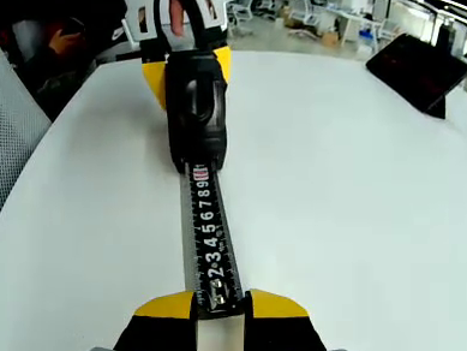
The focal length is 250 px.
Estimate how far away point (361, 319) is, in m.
0.113
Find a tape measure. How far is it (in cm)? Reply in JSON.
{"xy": [216, 279], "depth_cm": 11.6}
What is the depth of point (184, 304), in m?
0.089
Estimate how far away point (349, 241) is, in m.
0.159
